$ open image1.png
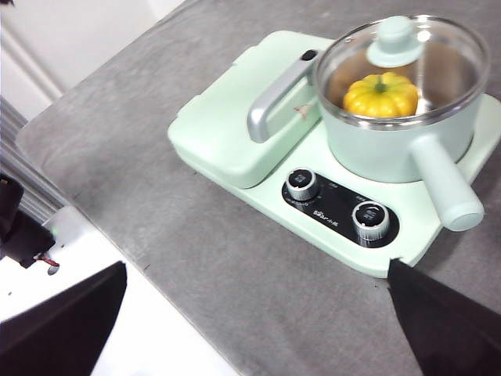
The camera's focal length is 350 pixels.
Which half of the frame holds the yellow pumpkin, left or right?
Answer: Right.
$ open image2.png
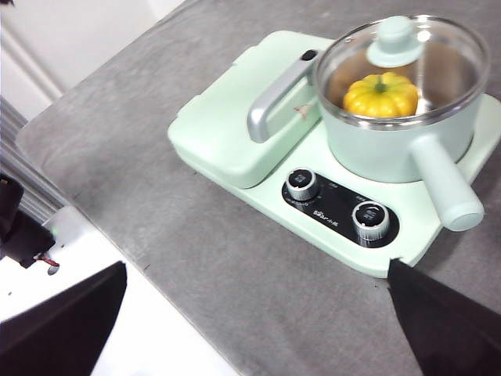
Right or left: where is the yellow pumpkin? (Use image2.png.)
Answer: Right.
